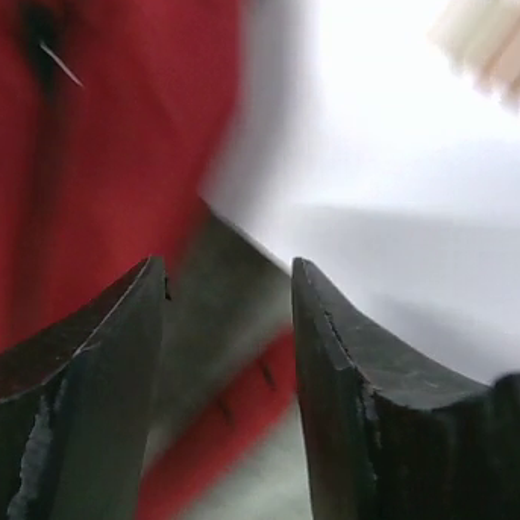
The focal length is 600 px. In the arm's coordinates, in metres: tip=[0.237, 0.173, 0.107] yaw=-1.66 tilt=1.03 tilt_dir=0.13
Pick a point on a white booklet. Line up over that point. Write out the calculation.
White booklet: pixel (479, 129)
Going straight down, the gripper lands at: (289, 271)
Error right in the picture ~ 0.062 m
Error up in the picture ~ 0.045 m
Picture right, in the arm's axes = (cos(yaw), sin(yaw)) = (cos(-1.66), sin(-1.66)) = (-0.089, -0.996)
Picture up, in the arm's axes = (-sin(yaw), cos(yaw)) = (0.996, -0.089)
Move = error right * picture right + error up * picture up = 0.062 * (-0.089, -0.996) + 0.045 * (0.996, -0.089) = (0.039, -0.066) m
New position = tip + move = (0.237, 0.173) + (0.039, -0.066) = (0.276, 0.107) m
Length of the move = sqrt(0.039**2 + (-0.066)**2) = 0.077 m
Lined up already (within 0.02 m)? 0.077 >= 0.02, so no
